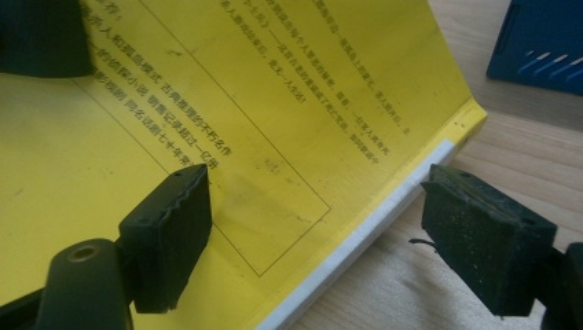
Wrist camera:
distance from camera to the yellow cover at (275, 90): 9.2 cm
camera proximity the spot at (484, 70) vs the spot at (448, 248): the spot at (448, 248)
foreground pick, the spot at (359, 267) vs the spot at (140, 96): the spot at (140, 96)
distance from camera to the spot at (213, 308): 8.2 cm
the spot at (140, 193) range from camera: 9.1 cm
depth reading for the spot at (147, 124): 9.6 cm
